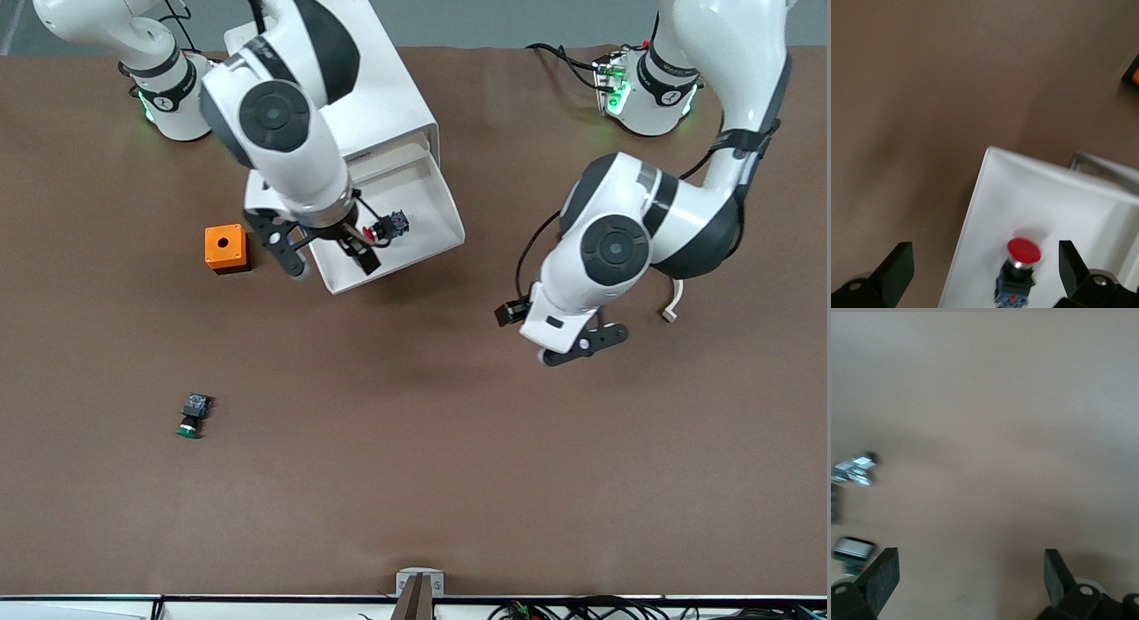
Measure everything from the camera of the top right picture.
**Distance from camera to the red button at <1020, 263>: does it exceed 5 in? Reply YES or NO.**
YES

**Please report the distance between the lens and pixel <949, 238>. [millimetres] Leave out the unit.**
460

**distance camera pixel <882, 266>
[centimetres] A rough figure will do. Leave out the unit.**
12

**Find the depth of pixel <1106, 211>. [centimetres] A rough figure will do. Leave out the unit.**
28

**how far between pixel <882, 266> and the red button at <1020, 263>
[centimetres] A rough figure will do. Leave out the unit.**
18

